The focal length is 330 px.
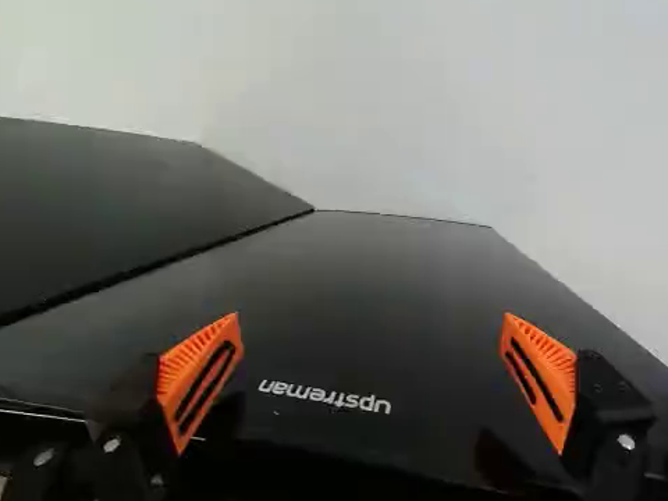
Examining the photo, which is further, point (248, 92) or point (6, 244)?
point (248, 92)

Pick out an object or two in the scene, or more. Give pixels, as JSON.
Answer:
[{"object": "glossy black panel", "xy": [370, 277]}]

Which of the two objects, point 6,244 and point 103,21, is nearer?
point 6,244

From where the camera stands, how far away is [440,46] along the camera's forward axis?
77.5cm

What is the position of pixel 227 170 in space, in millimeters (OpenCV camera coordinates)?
(-264, -200, 870)

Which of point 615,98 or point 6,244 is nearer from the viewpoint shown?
point 6,244

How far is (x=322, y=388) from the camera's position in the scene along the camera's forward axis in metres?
0.181

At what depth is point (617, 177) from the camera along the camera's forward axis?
2.412 feet

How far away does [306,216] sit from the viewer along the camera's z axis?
0.816 metres

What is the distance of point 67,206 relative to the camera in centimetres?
40.7

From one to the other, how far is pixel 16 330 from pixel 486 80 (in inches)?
35.70

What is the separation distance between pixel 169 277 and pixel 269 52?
76.1 centimetres

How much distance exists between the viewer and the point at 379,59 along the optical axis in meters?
0.816

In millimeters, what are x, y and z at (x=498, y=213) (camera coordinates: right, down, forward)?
(426, -95, 822)

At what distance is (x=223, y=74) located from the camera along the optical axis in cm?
92.7

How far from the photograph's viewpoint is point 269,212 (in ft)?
2.352

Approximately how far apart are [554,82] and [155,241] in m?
0.881

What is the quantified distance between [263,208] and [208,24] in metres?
0.568
